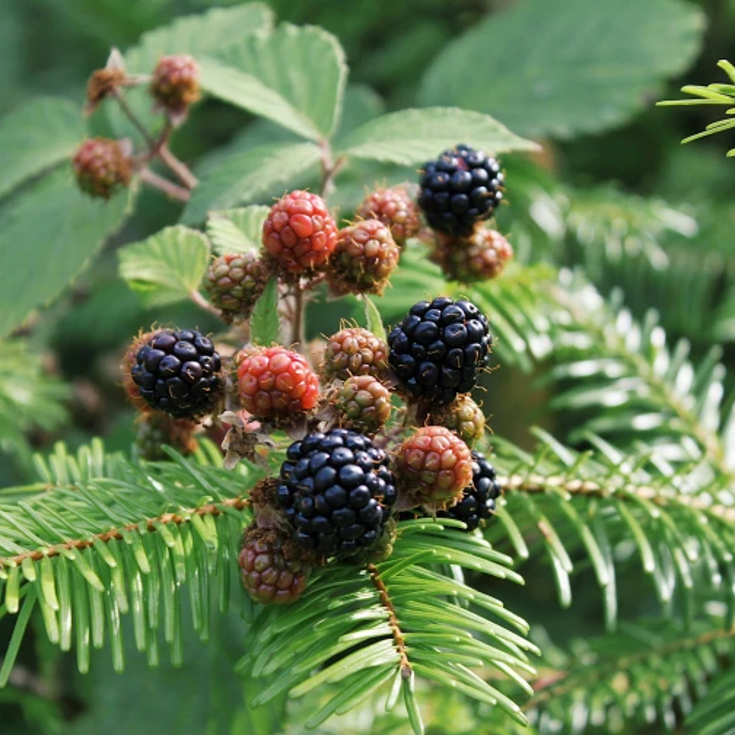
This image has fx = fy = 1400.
Query: Do you know how wide the unripe red berry @ (299, 234) is in m?
Result: about 0.013 metres
Query: What's the distance to the berry cluster @ (346, 382) from the camera position in m?
Result: about 0.233 metres
Query: Planning a pinch grasp on the berry cluster @ (346, 382): how wide is it in m?
Result: about 0.063 metres
Query: Determine the physical width of the ripe black blackberry @ (336, 492). [m]
Result: about 0.019 metres
